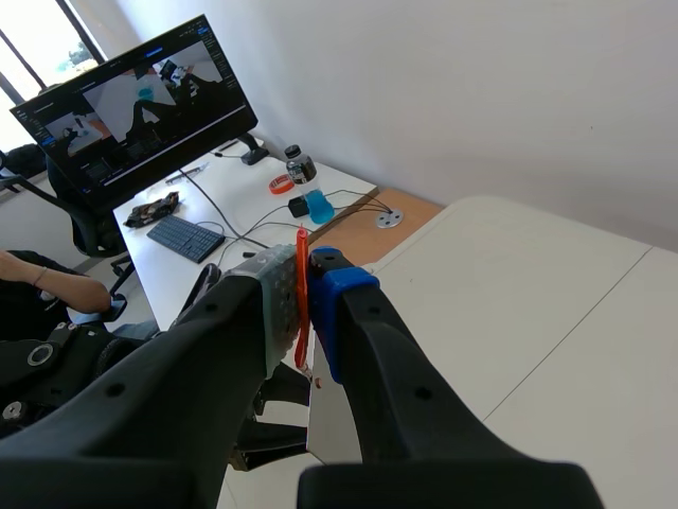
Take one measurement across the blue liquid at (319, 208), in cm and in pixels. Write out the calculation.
Physical size: about 8.8 cm
Edges: (311, 192), (326, 221)
Size in pixels = sqrt((326 - 311)^2 + (221 - 192)^2) = 33 px
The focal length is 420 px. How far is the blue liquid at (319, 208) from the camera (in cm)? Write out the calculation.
Distance = focal length * physical size / size in pixels = 420 * 8.8 / 33 = 112.0 cm
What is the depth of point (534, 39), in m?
0.598
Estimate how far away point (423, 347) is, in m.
0.490
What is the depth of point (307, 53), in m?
1.112
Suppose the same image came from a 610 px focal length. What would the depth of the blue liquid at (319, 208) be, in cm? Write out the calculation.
Distance = focal length * physical size / size in pixels = 610 * 8.8 / 33 = 162.7 cm
